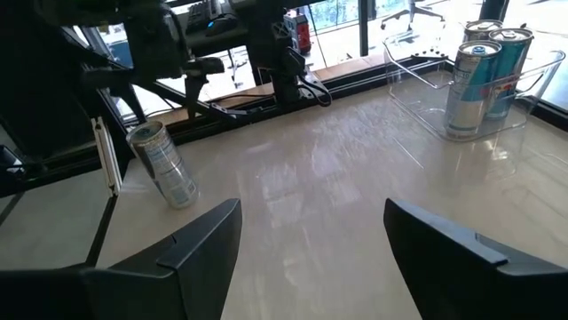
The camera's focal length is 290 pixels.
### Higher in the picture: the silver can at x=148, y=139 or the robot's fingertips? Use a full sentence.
The silver can at x=148, y=139 is higher in the picture.

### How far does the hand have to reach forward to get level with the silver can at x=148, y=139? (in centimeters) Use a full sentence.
Depth-wise, along the approach, the silver can at x=148, y=139 lies in front of the fingers by 27.2 centimeters.

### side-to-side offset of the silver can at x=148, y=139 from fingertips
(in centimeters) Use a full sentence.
To line the gripper up with the silver can at x=148, y=139, it needs to move 19.9 centimeters to the left.

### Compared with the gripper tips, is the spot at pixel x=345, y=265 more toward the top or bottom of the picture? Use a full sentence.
The spot at pixel x=345, y=265 is closer to the bottom edge than the gripper tips.

